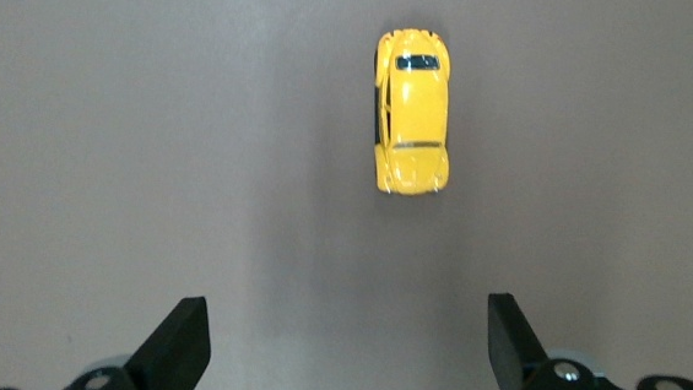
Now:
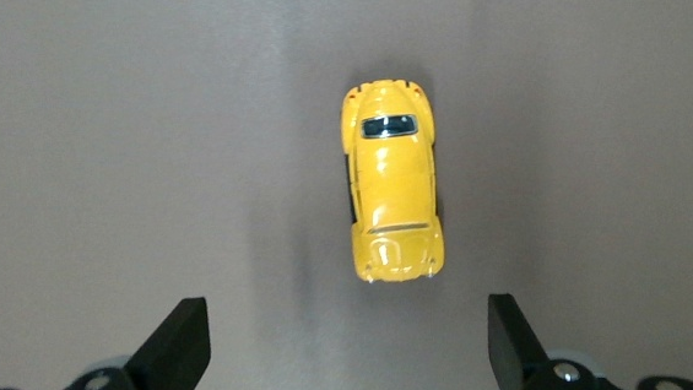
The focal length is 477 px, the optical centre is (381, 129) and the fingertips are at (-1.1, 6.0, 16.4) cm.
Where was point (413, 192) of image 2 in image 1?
[431, 118]
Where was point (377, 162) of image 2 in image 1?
[404, 91]
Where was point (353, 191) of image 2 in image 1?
[383, 114]
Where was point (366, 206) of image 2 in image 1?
[393, 126]
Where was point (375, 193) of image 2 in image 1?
[401, 116]
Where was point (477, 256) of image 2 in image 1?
[473, 180]
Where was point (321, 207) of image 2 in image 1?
[348, 132]
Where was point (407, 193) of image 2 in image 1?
[426, 118]
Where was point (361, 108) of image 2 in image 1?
[394, 48]
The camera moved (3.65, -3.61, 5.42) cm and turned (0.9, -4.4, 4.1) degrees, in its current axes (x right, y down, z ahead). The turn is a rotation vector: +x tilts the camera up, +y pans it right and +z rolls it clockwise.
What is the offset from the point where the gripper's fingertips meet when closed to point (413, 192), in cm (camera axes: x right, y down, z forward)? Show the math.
Same point in image 1: (431, 118)
Lens distortion: small
Without the rotation = (431, 118) rotated by (-0.9, 4.4, -4.1) degrees = (468, 121)
Shift in y = 121 − 192 = -71 px
Pixels from centre = 121 − 129 = -8 px
Depth = (focal length × move down − pixels from centre × move ahead) ÷ shift = (477 × (-3.61) − (-8) × 5.42) ÷ (-71) = (-1721.97 − (-43.36)) ÷ (-71) = -1678.61 ÷ (-71) = 23.6 cm
Right of the camera = (x − centre x) × depth ÷ focal length = (413 − 381) × 23.6 ÷ 477 = 1.6 cm
Down from the camera = (y − centre y) × depth ÷ focal length = (192 − 129) × 23.6 ÷ 477 = 3.1 cm
Offset = (right, down, depth) − fingertips = (1.6, 3.1, 23.6) − (-1.1, 6.0, 16.4) = (2.7, -2.9, 7.2) cm
Would the fingertips close on that exact spot? no
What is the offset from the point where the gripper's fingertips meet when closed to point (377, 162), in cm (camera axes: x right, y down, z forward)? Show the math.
Same point in image 1: (404, 91)
Lens distortion: small
Without the rotation = (404, 91) rotated by (-0.9, 4.4, -4.1) degrees = (438, 95)
Shift in y = 95 − 162 = -67 px
Pixels from centre = 95 − 129 = -34 px
Depth = (focal length × move down − pixels from centre × move ahead) ÷ shift = (477 × (-3.61) − (-34) × 5.42) ÷ (-67) = (-1721.97 − (-184.28)) ÷ (-67) = -1537.69 ÷ (-67) = 23.0 cm
Right of the camera = (x − centre x) × depth ÷ focal length = (377 − 381) × 23.0 ÷ 477 = -0.2 cm
Down from the camera = (y − centre y) × depth ÷ focal length = (162 − 129) × 23.0 ÷ 477 = 1.6 cm
Offset = (right, down, depth) − fingertips = (-0.2, 1.6, 23.0) − (-1.1, 6.0, 16.4) = (0.9, -4.4, 6.6) cm
Would the fingertips close on that exact spot? no
